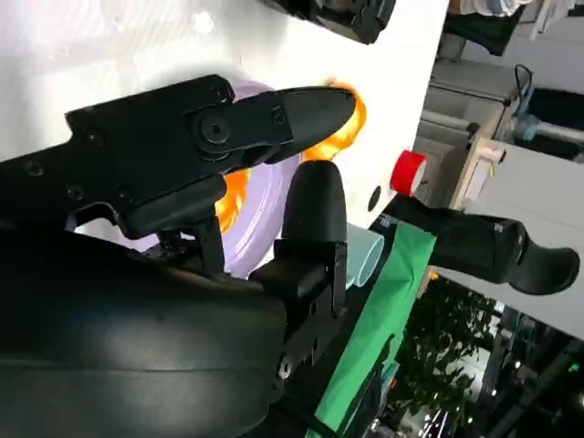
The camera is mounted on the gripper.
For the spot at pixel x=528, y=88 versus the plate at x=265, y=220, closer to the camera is the plate at x=265, y=220.
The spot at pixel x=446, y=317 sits 3.97 m from the camera.
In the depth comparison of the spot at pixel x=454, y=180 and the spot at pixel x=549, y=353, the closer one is the spot at pixel x=454, y=180.
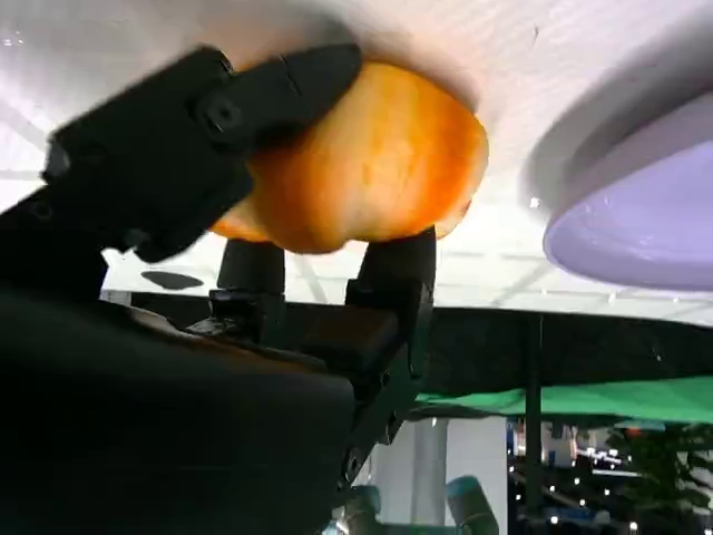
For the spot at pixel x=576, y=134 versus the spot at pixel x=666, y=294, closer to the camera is the spot at pixel x=576, y=134.
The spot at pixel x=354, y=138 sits 0.11 m from the camera.
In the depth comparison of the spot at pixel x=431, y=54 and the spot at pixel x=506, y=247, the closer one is the spot at pixel x=431, y=54.
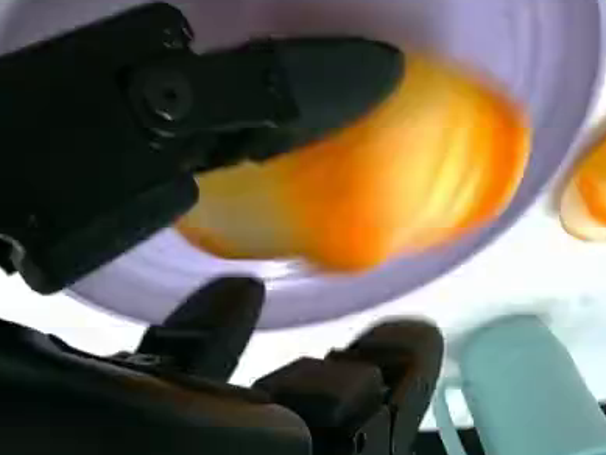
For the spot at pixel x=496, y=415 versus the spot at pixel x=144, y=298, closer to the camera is the spot at pixel x=144, y=298.
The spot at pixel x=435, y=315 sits 0.35 m from the camera.
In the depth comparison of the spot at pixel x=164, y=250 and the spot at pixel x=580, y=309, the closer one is the spot at pixel x=164, y=250.
